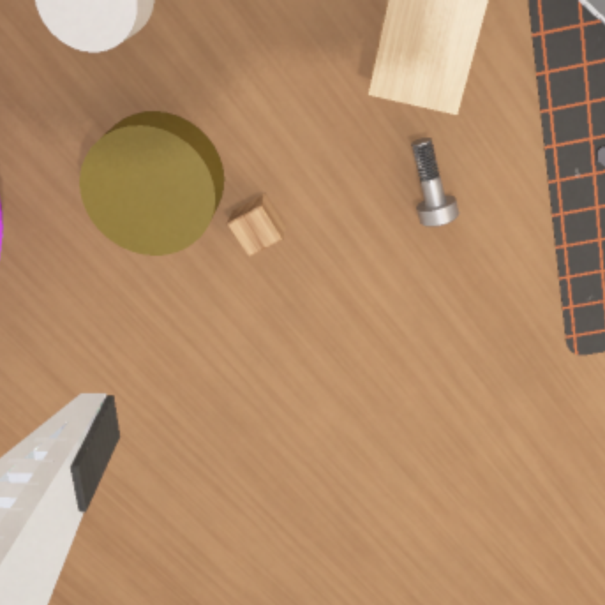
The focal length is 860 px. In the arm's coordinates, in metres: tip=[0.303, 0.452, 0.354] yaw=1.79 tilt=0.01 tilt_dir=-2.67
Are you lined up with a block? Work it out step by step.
Block: at (425, 52)
Where the gripper would land: (378, 86)
Error right in the picture ≈ 0.020 m
Error up in the picture ≈ 0.020 m
Picture right, in the arm's axes = (cos(yaw), sin(yaw)) = (cos(1.79), sin(1.79)) = (-0.217, 0.976)
Picture up, in the arm's axes = (-sin(yaw), cos(yaw)) = (-0.976, -0.217)
Move = error right · picture right + error up · picture up = 0.020 · (-0.217, 0.976) + 0.020 · (-0.976, -0.217) = (-0.024, 0.015) m
Target = tip + move = (0.303, 0.452) + (-0.024, 0.015) = (0.279, 0.467) m
Distance to move = √((-0.024)² + 0.015²) = 0.028 m
Lined up (within 0.02 m)? 0.028 ≥ 0.02, so no
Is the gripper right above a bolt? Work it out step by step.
Bolt: at (433, 187)
Where the gripper would land: (378, 86)
Error right in the picture ≈ 0.026 m
Error up in the picture ≈ -0.042 m
Picture right, in the arm's axes = (cos(yaw), sin(yaw)) = (cos(1.79), sin(1.79)) = (-0.217, 0.976)
Picture up, in the arm's axes = (-sin(yaw), cos(yaw)) = (-0.976, -0.217)
Move = error right · picture right + error up · picture up = 0.026 · (-0.217, 0.976) + (-0.042) · (-0.976, -0.217) = (0.035, 0.034) m
Target = tip + move = (0.303, 0.452) + (0.035, 0.034) = (0.338, 0.486) m
Distance to move = √(0.035² + 0.034²) = 0.049 m
Lined up (within 0.02 m)? 0.049 ≥ 0.02, so no
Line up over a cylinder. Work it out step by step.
Cylinder: at (152, 182)
Where the gripper would land: (378, 86)
Error right in the picture ≈ -0.099 m
Error up in the picture ≈ -0.037 m
Picture right, in the arm's axes = (cos(yaw), sin(yaw)) = (cos(1.79), sin(1.79)) = (-0.217, 0.976)
Picture up, in the arm's axes = (-sin(yaw), cos(yaw)) = (-0.976, -0.217)
Move = error right · picture right + error up · picture up = -0.099 · (-0.217, 0.976) + (-0.037) · (-0.976, -0.217) = (0.058, -0.089) m
Target = tip + move = (0.303, 0.452) + (0.058, -0.089) = (0.361, 0.363) m
Distance to move = √(0.058² + (-0.089)²) = 0.106 m
Lined up to begin with (within 0.02 m)? 0.106 ≥ 0.02, so no
